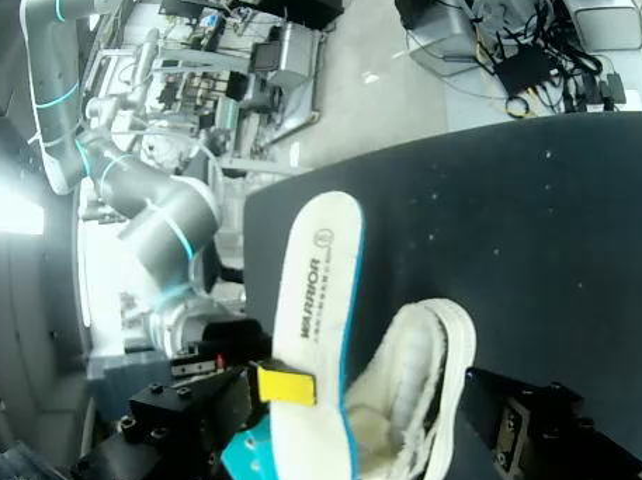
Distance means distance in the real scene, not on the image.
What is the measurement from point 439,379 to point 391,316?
0.385ft

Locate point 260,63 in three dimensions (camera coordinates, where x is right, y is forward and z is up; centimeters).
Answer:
(-40.4, 161.4, 111.6)

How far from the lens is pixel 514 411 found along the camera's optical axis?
0.185 ft

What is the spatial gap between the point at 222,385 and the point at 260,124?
101.15 inches

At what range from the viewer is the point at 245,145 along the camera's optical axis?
271.5 cm

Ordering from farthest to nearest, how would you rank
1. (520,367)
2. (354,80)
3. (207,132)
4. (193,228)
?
(207,132) → (354,80) → (193,228) → (520,367)

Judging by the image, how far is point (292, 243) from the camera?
0.21 metres

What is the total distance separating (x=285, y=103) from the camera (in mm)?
1994

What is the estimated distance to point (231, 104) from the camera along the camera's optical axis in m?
2.78

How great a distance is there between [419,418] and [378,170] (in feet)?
0.92

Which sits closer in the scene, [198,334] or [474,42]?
[198,334]

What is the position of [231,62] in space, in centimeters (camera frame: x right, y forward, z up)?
(-65.1, 173.9, 124.4)

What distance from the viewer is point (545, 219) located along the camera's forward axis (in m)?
0.19

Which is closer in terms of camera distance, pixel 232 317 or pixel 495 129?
pixel 495 129

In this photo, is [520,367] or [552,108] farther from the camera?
[552,108]

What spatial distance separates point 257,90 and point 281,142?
462 mm

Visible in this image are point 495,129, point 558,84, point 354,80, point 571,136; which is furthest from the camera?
point 354,80

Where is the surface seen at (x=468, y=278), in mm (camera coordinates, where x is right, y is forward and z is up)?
(138, 253, -34)

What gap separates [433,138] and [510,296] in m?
0.18

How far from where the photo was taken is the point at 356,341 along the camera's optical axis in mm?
386

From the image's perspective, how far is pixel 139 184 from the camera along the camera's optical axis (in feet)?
1.24

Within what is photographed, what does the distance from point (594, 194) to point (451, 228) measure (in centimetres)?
14.5

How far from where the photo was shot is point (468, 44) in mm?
704
